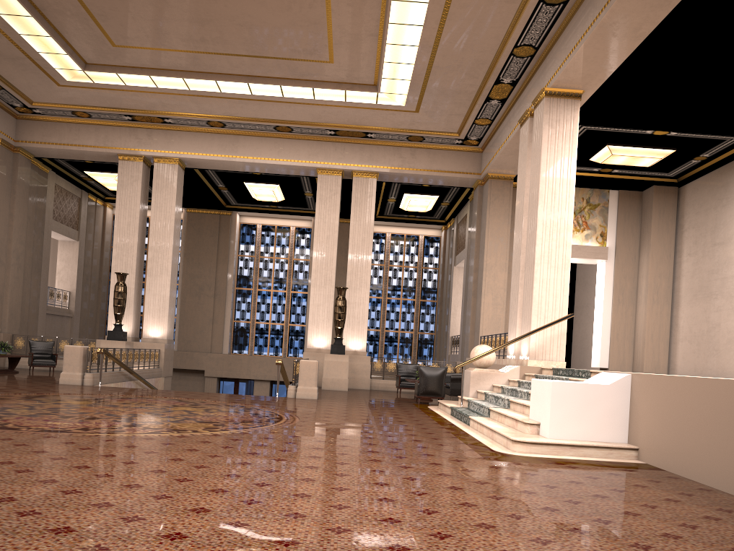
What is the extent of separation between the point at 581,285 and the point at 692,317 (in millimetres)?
8630

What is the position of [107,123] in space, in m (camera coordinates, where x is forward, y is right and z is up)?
(18.88, -7.44, 4.34)

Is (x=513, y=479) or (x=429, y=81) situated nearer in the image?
(x=513, y=479)

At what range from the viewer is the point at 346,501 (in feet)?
13.4

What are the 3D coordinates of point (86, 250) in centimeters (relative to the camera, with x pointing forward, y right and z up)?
(2405, -1048, 90)

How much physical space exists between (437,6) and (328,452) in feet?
29.5

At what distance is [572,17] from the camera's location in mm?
11723

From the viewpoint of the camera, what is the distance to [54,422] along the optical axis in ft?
23.3

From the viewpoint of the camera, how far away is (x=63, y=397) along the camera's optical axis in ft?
33.3

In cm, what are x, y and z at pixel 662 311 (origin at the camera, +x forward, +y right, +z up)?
(1818, 846, -103)

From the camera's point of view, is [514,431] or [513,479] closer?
[513,479]

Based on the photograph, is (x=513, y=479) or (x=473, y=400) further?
(x=473, y=400)

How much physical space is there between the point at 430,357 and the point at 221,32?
15.7m

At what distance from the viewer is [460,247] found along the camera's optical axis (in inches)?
901

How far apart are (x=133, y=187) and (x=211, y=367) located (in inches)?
330

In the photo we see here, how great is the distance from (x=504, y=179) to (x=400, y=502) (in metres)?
15.4

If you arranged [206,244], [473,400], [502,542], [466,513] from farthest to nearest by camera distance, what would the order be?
[206,244], [473,400], [466,513], [502,542]

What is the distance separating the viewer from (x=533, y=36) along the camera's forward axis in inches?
500

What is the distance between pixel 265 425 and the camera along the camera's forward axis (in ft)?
26.4

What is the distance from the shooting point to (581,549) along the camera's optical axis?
329 cm

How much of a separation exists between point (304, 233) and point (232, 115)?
8.73 meters

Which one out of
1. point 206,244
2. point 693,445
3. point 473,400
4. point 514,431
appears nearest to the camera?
point 693,445

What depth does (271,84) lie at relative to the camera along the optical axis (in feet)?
51.9
